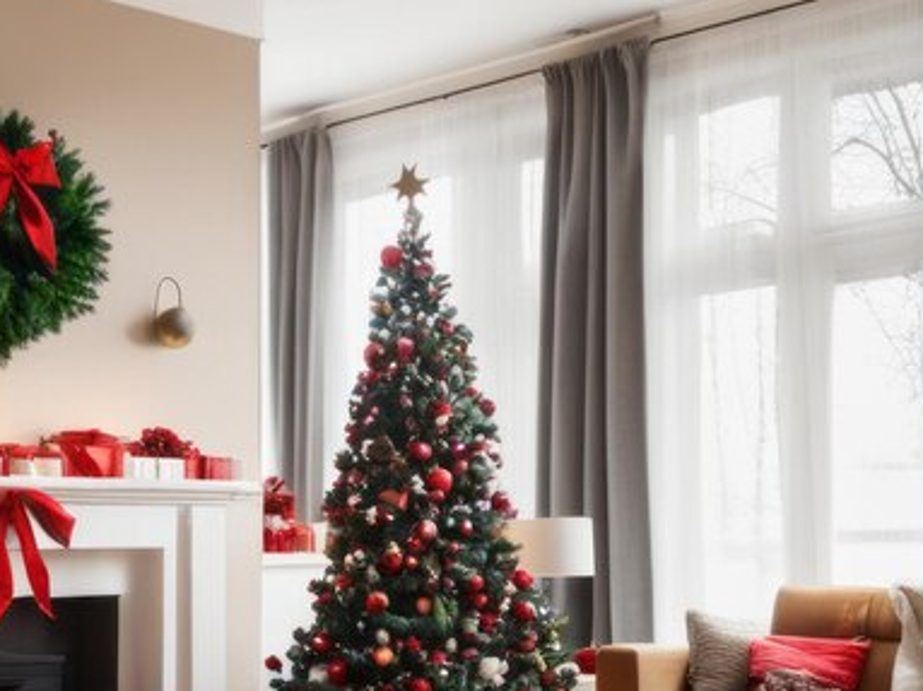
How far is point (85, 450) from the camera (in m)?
5.96
